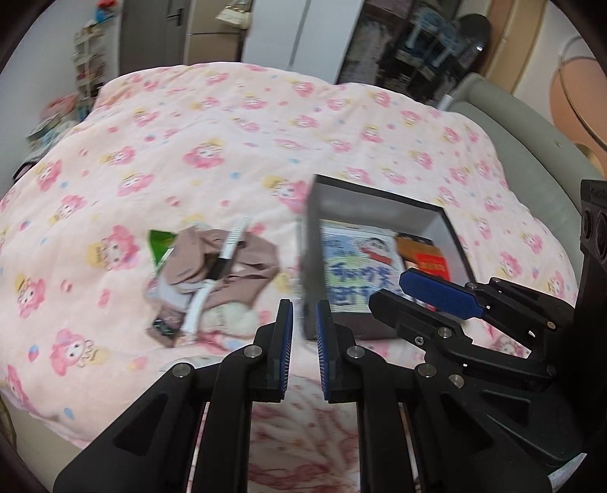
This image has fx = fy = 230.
Report the depth value at the point at (212, 148).
A. 47 centimeters B. 33 centimeters C. 67 centimeters
A
Which has the larger depth value, the point at (136, 176) or the point at (436, 115)?
A. the point at (436, 115) B. the point at (136, 176)
A
How far away does the point at (229, 305) sit from the point where this was shot?
A. 51 centimeters B. 28 centimeters
B
